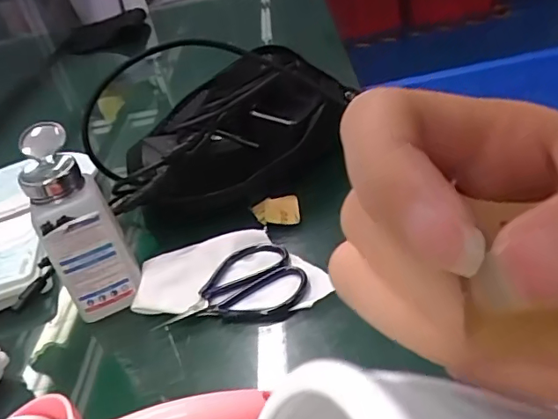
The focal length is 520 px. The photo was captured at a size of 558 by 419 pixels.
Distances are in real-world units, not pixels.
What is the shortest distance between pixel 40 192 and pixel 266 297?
17.9 cm

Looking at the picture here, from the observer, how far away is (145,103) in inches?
54.59

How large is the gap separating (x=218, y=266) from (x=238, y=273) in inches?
0.72

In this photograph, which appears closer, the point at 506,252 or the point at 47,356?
the point at 506,252

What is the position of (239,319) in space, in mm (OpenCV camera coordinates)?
(-29, 83, 389)

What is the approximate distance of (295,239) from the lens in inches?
17.87

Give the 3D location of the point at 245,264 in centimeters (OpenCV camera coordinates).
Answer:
(-2.8, 4.5, 43.0)

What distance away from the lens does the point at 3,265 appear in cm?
46.2

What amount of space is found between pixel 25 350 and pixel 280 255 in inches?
10.02

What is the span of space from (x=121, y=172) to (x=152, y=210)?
3.650ft

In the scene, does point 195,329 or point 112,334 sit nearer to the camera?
point 195,329

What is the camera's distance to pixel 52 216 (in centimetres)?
36.1

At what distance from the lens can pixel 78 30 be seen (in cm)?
119.5

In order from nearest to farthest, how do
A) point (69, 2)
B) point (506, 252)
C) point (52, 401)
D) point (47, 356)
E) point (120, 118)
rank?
point (506, 252), point (52, 401), point (47, 356), point (69, 2), point (120, 118)

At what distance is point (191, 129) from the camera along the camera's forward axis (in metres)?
0.507

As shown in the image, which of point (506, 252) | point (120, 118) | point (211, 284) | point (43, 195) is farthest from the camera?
point (120, 118)

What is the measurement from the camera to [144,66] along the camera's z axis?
1.269m

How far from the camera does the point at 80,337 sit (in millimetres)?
500

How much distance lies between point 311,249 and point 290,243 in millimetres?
19

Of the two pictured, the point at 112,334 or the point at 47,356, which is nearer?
the point at 112,334

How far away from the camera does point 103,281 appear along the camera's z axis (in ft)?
1.311

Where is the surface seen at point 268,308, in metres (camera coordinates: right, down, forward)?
(-0.008, 0.073, 0.385)

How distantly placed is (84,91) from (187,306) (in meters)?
1.016
